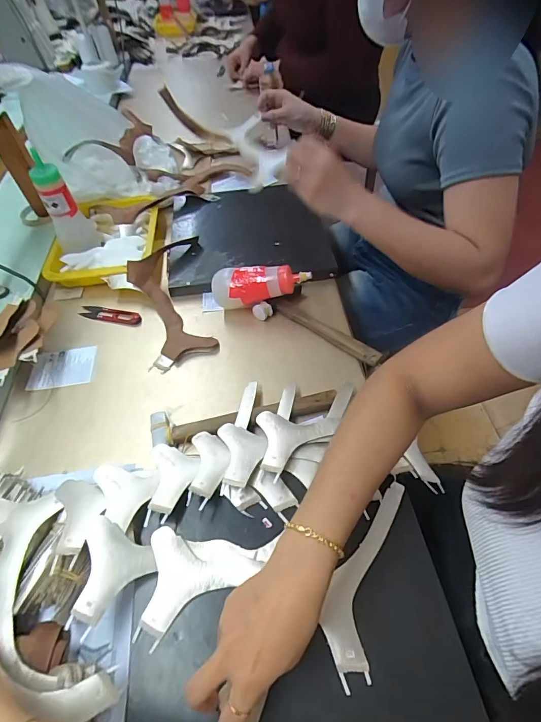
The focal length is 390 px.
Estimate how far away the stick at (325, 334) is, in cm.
61.4
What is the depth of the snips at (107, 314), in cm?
67.8
